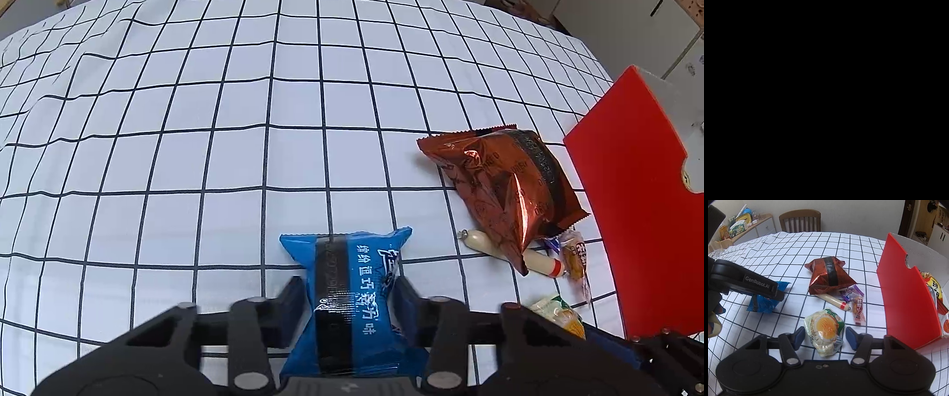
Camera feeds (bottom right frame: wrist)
Which lies at the greater depth: the red cardboard box at (908, 296) or the surface at (784, 324)? Tell me briefly.
The surface at (784, 324) is deeper.
How far does the camera sit from the surface at (864, 276), in cm? Tell me briefly.
24.0 centimeters from the camera.
Report the depth value at the surface at (853, 221). In cm, please. Tell me briefly.
About 82.3 centimeters.
Guess how far the surface at (910, 288) is from the lens. In cm, please. Tell me briefly.
Approximately 11.2 centimeters.
